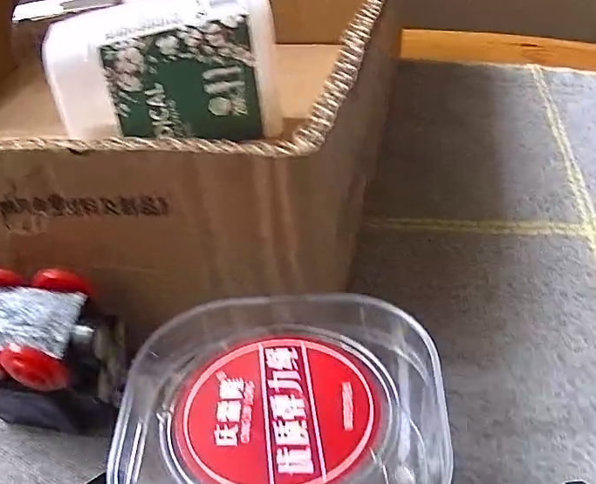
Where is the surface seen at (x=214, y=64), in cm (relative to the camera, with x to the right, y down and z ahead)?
(-3.1, -6.5, 23.0)

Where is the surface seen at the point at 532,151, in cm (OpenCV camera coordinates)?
(10.7, -4.4, 28.6)

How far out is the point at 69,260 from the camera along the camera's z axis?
0.573 ft

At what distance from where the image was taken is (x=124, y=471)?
0.114 meters

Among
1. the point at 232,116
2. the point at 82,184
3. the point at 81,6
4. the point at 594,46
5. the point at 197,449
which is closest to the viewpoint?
the point at 197,449

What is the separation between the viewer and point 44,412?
17.2cm

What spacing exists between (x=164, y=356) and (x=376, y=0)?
170 mm

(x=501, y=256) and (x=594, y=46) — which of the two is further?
(x=594, y=46)

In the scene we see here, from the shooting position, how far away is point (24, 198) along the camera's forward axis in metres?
0.164

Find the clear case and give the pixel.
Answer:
(286, 433)

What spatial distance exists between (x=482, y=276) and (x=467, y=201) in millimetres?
46

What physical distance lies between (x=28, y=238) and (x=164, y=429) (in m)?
0.083

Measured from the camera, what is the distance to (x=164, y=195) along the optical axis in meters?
0.156

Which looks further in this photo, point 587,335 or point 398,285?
point 398,285

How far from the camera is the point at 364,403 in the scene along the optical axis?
121mm

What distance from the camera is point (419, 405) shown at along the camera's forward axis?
12.5 cm

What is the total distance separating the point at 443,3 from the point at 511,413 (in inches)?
48.33

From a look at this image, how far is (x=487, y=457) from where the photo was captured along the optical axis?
0.164 m
